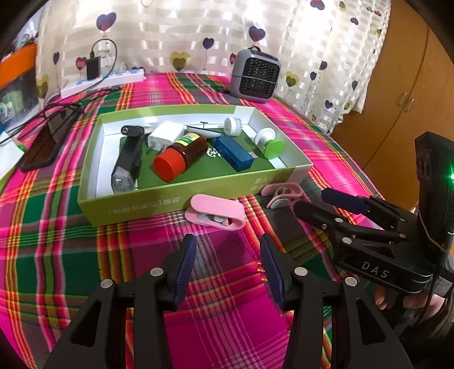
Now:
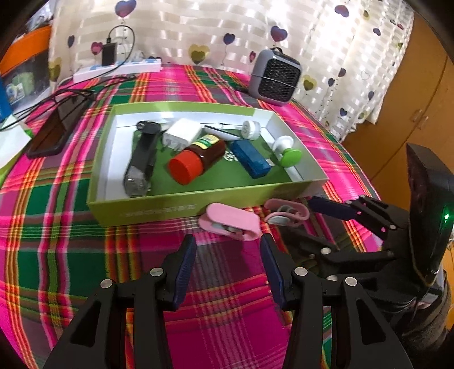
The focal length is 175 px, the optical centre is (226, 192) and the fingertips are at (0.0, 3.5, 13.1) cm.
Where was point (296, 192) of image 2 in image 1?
[281, 179]
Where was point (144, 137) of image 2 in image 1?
[129, 141]
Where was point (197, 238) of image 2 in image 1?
[185, 231]
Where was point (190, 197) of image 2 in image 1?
[174, 189]
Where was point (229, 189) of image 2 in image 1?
[211, 178]
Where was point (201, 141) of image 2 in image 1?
[183, 139]
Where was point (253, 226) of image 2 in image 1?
[239, 214]
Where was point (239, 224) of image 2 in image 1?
[224, 213]
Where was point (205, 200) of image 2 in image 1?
[188, 192]
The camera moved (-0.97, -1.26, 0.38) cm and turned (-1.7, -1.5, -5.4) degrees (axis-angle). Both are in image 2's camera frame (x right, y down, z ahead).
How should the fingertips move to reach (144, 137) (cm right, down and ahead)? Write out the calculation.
Same point in image 1: (129, 141)
Lens distortion: too large to triangulate
Estimated depth ≈ 14.7 cm
Right of the camera ≈ -7.8 cm
Down from the camera ≈ -5.2 cm
From the fingertips = (right, down, depth) − fingertips = (-7.8, -5.2, 14.7) − (0.0, 3.5, 13.1) = (-7.8, -8.7, 1.6) cm
Between the fingers? no
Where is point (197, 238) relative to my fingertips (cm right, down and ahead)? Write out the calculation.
Same point in image 1: (185, 231)
Lens distortion: small
With the camera's turn undone = (185, 231) rotated by (1.7, 1.5, 5.4) degrees = (187, 222)
Parallax in y = 222 − 238 = -16 px
Pixels from centre = 222 − 192 = 30 px
Depth = (focal length × move down − pixels from centre × move ahead) ÷ parallax = (175 × (-1.26) − 30 × 0.38) ÷ (-16) = (-220.5 − 11.4) ÷ (-16) = -231.9 ÷ (-16) = 14.5 cm
Right of the camera = (x − centre x) × depth ÷ focal length = (197 − 226) × 14.5 ÷ 175 = -2.4 cm
Down from the camera = (y − centre y) × depth ÷ focal length = (238 − 192) × 14.5 ÷ 175 = 3.8 cm
From the fingertips = (right, down, depth) − fingertips = (-2.4, 3.8, 14.5) − (0.0, 3.5, 13.1) = (-2.4, 0.3, 1.4) cm
Between the fingers? maybe
